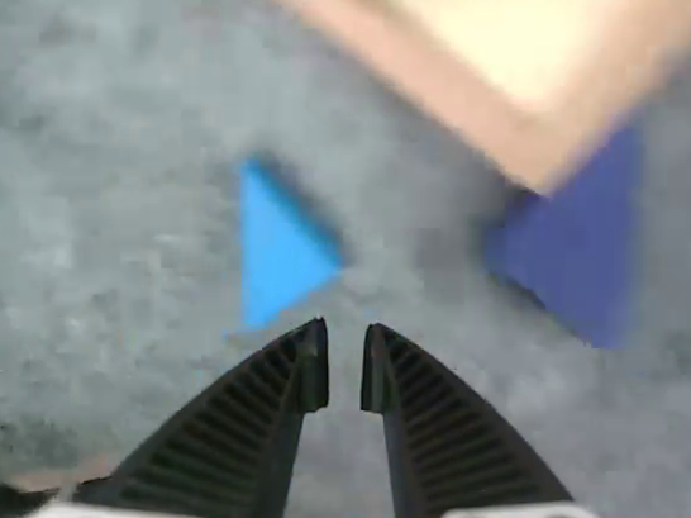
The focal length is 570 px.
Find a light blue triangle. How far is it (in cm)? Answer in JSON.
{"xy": [277, 250], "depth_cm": 13.9}
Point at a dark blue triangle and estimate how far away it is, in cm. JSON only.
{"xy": [578, 255], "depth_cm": 14.3}
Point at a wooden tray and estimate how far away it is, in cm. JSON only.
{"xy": [465, 96], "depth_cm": 12.4}
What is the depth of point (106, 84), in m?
0.132
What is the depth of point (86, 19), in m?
0.125
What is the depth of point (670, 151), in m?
0.134
